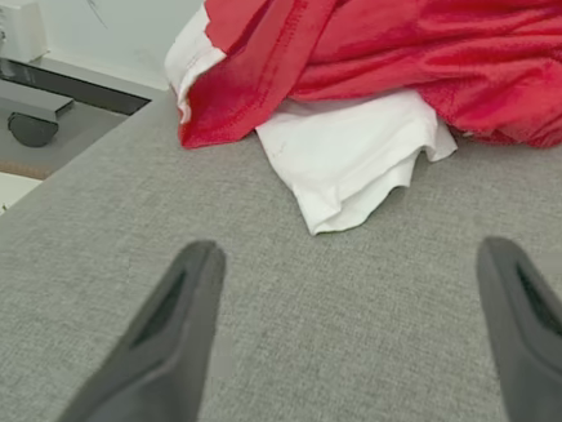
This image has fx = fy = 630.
In this image, the depth of the spot at (542, 100) is roughly 258 millimeters.
Looking through the camera, the spot at (181, 115) is about 306 millimeters away.
Comparing how far the spot at (348, 416) and the spot at (159, 149) are from the camera, the farther is the spot at (159, 149).
The z-distance from the camera to the spot at (401, 156) is 247 millimeters.
